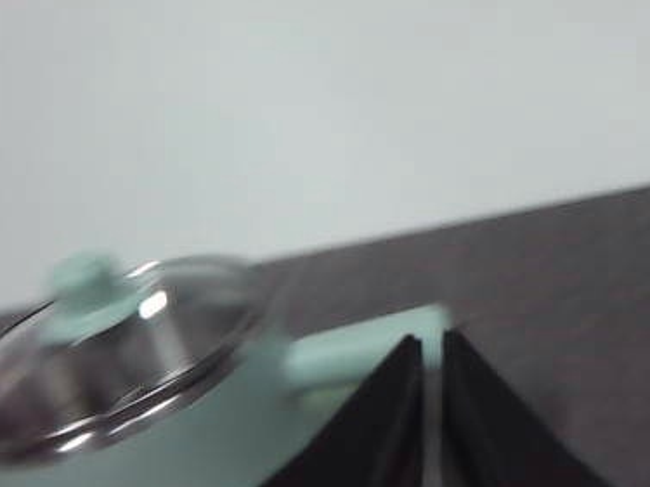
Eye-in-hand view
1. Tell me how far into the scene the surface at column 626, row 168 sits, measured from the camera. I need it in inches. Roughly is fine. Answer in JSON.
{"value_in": 29}
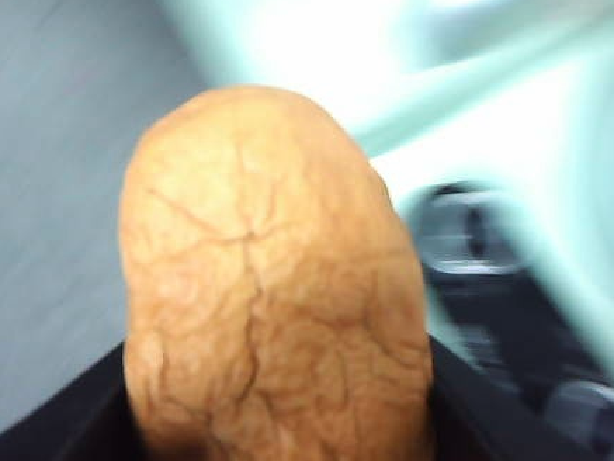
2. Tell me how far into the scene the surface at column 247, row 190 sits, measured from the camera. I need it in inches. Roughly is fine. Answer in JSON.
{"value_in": 3}
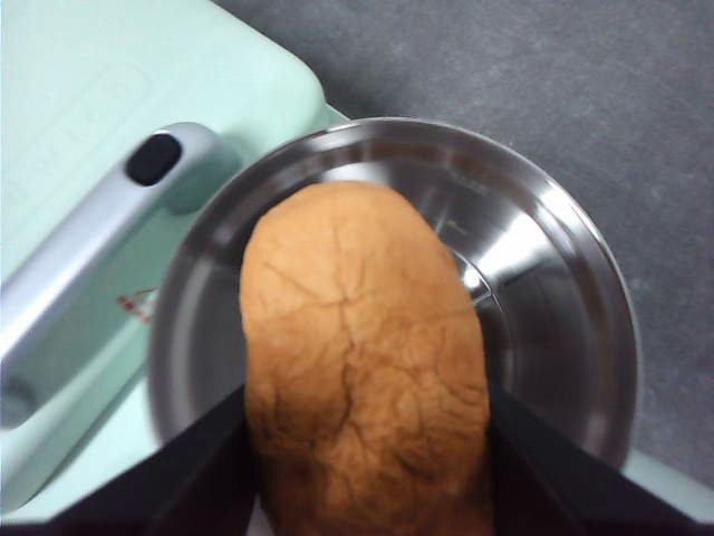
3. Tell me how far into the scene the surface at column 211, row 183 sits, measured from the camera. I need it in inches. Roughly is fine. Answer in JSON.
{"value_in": 8}
